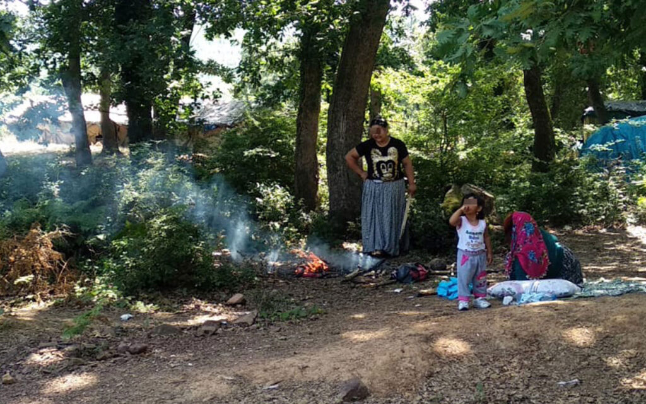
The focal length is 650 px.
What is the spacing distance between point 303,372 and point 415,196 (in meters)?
7.49

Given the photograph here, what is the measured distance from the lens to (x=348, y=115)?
34.1ft

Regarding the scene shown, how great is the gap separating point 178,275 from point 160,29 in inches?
163

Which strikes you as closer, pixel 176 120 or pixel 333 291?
pixel 333 291

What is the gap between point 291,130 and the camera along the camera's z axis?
47.8 feet

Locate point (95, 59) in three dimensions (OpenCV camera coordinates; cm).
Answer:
(-369, -232, 1055)

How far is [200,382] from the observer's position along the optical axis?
4277mm

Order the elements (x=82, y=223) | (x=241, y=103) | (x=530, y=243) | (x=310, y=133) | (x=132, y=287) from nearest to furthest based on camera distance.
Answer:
(x=530, y=243) → (x=132, y=287) → (x=82, y=223) → (x=310, y=133) → (x=241, y=103)

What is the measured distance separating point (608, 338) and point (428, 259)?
16.8ft

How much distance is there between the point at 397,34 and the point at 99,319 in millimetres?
11884

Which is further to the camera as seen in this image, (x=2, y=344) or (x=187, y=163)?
(x=187, y=163)

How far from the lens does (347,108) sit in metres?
10.4

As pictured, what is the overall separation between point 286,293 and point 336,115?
369cm

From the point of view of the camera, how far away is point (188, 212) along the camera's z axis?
33.9ft

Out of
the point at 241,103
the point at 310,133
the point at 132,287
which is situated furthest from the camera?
the point at 241,103

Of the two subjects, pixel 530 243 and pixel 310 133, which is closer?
pixel 530 243

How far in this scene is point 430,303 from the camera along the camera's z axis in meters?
6.67

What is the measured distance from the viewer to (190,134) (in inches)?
666

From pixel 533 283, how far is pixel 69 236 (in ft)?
20.4

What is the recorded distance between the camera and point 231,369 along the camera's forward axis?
452cm

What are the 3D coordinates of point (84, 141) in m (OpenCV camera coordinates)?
(-4.97, -1.26, 13.54)

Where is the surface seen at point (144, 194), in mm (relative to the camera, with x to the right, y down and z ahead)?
(-2679, -109, 9734)

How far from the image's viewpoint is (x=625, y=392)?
370cm
